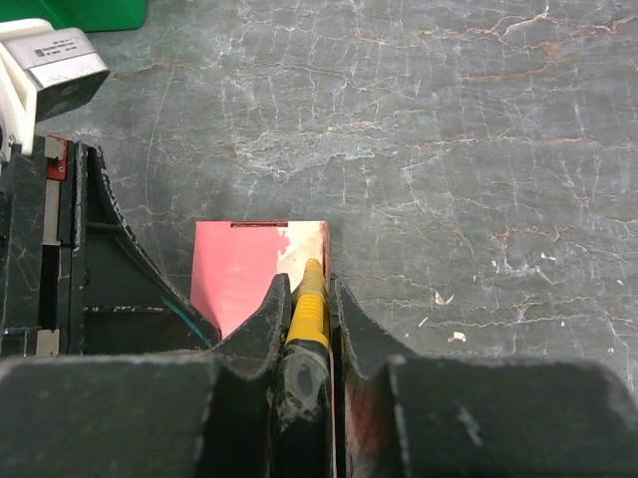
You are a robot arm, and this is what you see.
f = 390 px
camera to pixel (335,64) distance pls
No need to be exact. The depth is 28 centimetres.
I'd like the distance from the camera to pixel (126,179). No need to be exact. Approximately 27 centimetres.
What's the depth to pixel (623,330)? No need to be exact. Depth: 23 centimetres.
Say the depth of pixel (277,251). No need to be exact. I'd estimate 23 centimetres.
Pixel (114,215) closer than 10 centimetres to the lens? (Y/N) N.
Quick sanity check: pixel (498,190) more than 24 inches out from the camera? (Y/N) N.
